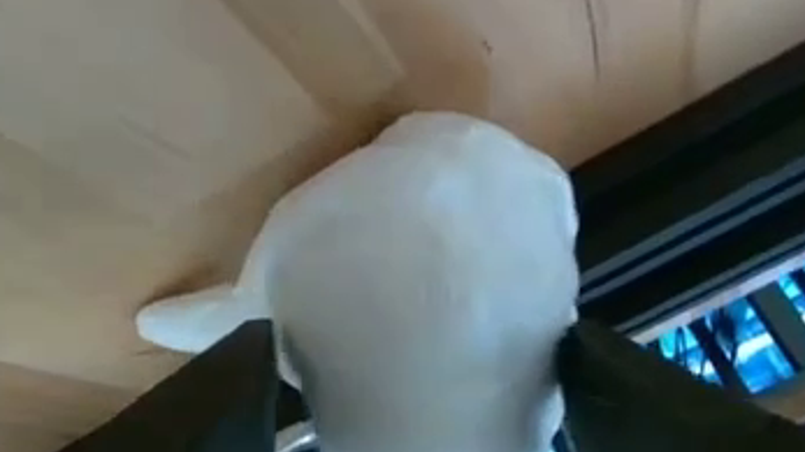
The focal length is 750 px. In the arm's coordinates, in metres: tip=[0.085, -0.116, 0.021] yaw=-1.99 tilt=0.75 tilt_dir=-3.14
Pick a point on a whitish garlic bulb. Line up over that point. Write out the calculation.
Whitish garlic bulb: at (421, 316)
Spot straight below the gripper: (422, 354)
Offset right in the image ≈ -0.001 m
Offset up in the image ≈ 0.013 m
Image right, in the arm's axes = (cos(yaw), sin(yaw)) = (cos(-1.99), sin(-1.99)) = (-0.407, -0.913)
Image up, in the arm's axes = (-sin(yaw), cos(yaw)) = (0.913, -0.407)
Move = offset right · image right + offset up · image up = -0.001 · (-0.407, -0.913) + 0.013 · (0.913, -0.407) = (0.012, -0.004) m
Goal = tip + move = (0.085, -0.116) + (0.012, -0.004) = (0.097, -0.120) m
Distance to move = √(0.012² + (-0.004)²) = 0.013 m
Already lined up (within 0.02 m)? 0.013 < 0.02, so yes
